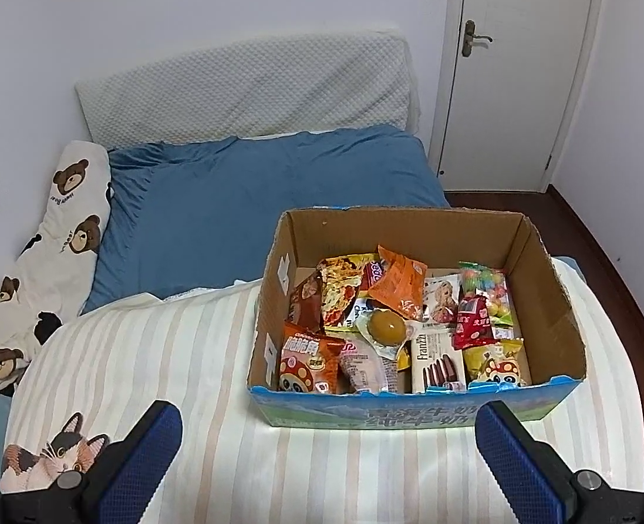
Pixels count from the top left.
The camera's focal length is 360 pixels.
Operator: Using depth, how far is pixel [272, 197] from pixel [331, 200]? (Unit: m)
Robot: 0.21
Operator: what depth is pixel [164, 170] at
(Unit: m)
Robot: 1.38
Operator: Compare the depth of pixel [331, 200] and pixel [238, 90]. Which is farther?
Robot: pixel [238, 90]
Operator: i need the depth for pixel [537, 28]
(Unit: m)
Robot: 1.29
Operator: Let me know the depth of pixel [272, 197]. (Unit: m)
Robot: 1.23
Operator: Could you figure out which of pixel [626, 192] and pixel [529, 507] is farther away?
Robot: pixel [626, 192]
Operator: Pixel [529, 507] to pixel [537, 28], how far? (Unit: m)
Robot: 2.03
